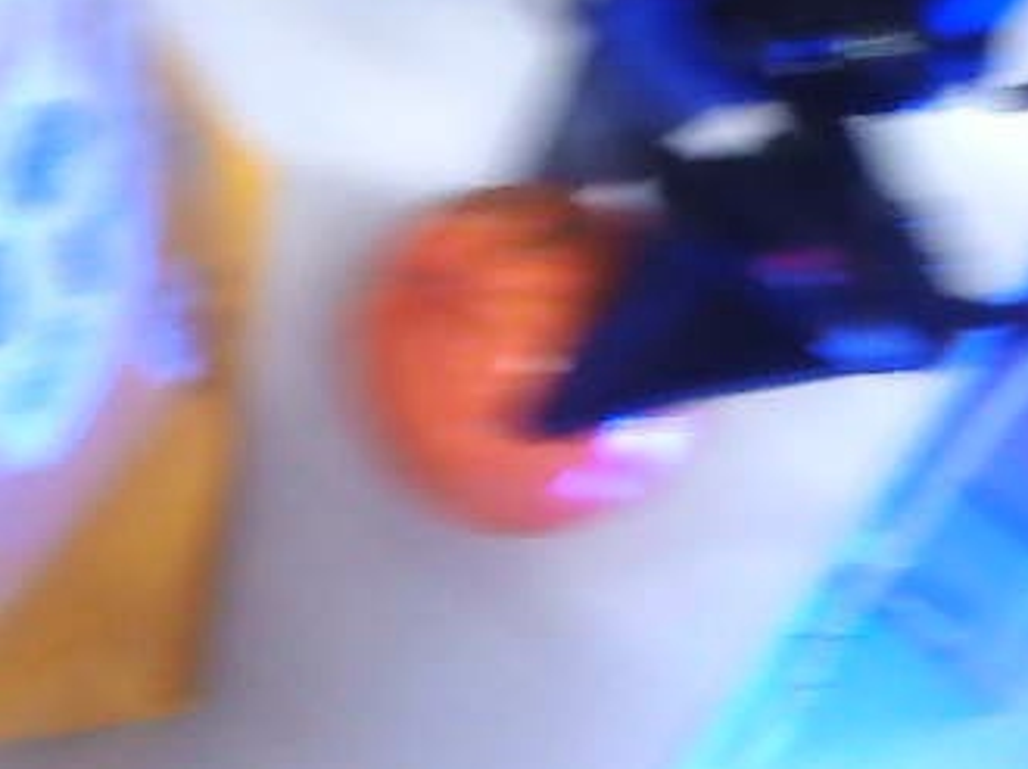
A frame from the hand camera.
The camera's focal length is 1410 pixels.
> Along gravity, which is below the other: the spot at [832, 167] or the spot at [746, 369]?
The spot at [746, 369].
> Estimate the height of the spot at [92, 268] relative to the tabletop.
12.1 centimeters.
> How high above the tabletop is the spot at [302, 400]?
0.0 centimeters.
